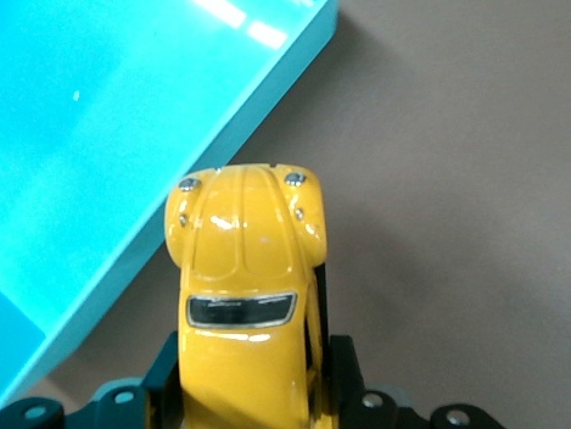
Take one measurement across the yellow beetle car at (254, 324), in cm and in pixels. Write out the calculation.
Actual span ≈ 4.0 cm
Opposite edges: (178, 329), (324, 320)
Span in pixels = √((324 - 178)² + (329 - 320)²) = 146 px
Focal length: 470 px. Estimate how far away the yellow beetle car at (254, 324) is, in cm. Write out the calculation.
Depth = focal length · actual span / span in pixels = 470 · 4.0 / 146 = 12.9 cm
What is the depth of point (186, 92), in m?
0.309
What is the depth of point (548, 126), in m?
0.277
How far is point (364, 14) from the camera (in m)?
0.287
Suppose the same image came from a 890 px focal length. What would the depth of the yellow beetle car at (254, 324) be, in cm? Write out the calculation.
Depth = focal length · actual span / span in pixels = 890 · 4.0 / 146 = 24.4 cm
